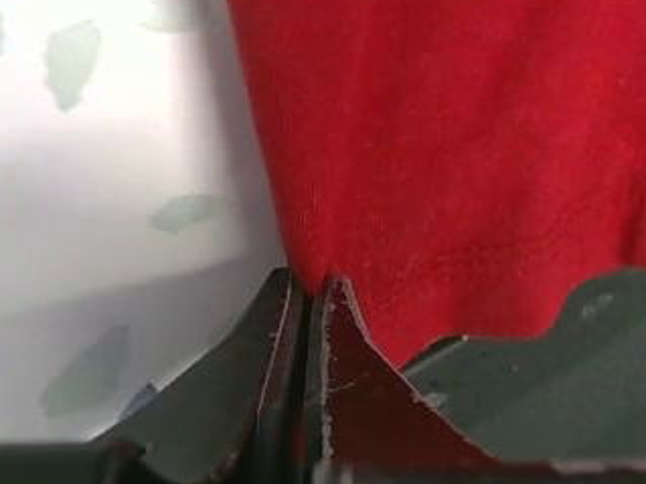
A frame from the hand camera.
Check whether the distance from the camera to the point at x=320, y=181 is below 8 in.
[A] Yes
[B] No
A
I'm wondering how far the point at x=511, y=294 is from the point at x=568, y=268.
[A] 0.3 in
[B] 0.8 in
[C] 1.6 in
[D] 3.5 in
B
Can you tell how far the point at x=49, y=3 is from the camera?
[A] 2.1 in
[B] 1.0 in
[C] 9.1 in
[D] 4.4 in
D
